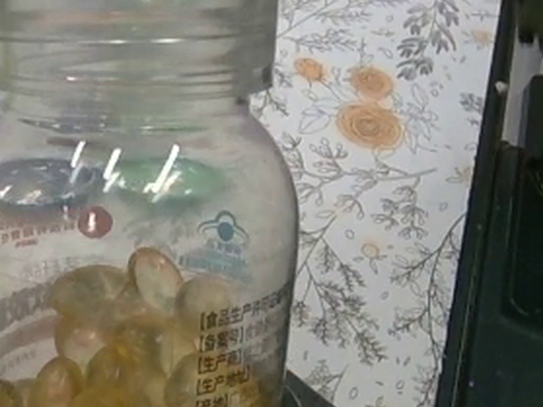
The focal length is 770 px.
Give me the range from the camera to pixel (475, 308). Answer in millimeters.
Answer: 402 mm
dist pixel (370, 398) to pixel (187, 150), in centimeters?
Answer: 28.2 cm
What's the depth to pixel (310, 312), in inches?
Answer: 14.8 in
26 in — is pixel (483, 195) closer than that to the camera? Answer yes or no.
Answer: Yes
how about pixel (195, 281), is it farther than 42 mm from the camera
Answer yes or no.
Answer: Yes
